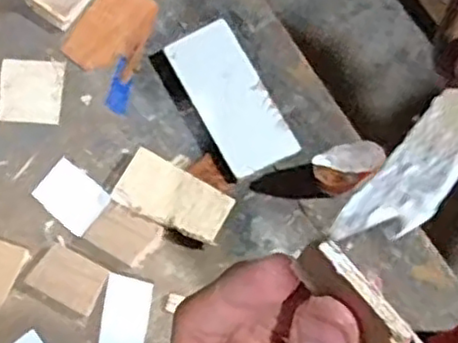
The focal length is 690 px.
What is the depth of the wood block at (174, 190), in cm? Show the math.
Edges: (123, 172), (223, 225)
True size ≈ 11.7 cm
Apparent size = √((223 - 123)² + (225 - 172)²) = 113 px
Distance from the camera = focal length · true size / apparent size = 690 · 11.7 / 113 = 71.4 cm
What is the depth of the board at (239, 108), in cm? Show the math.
Edges: (192, 31), (270, 167)
True size ≈ 16.5 cm
Apparent size = √((270 - 192)² + (167 - 31)²) = 157 px
Distance from the camera = focal length · true size / apparent size = 690 · 16.5 / 157 = 72.5 cm
